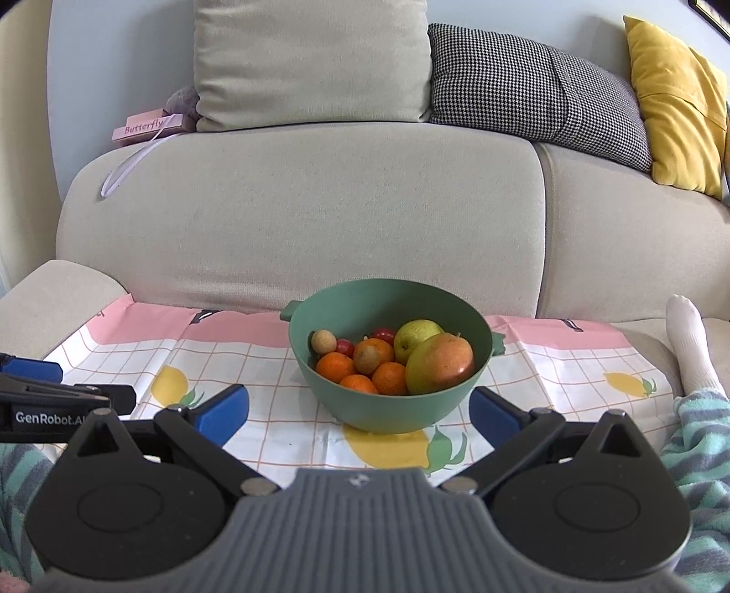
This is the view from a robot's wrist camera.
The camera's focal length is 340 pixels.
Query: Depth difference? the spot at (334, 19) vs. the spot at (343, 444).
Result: Roughly 11.8 cm farther from the camera.
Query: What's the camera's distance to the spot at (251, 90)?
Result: Roughly 46.3 cm from the viewpoint.
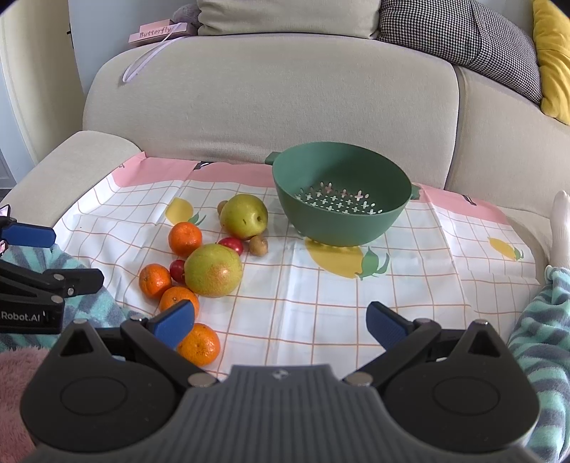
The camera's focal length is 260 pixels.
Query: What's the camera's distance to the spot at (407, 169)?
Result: Roughly 51.3 cm from the viewpoint.
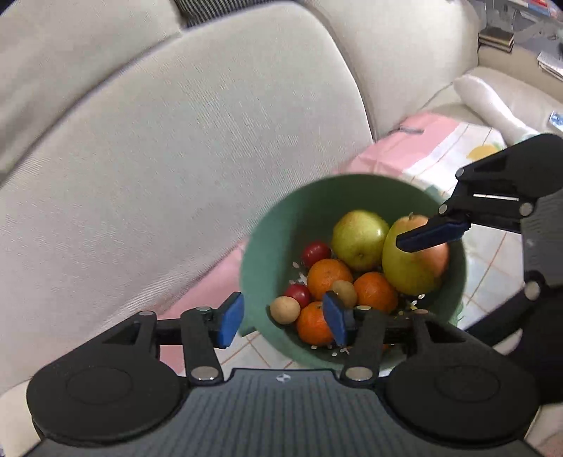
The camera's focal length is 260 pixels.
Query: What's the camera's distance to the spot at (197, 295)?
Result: Roughly 32.4 cm from the viewpoint.
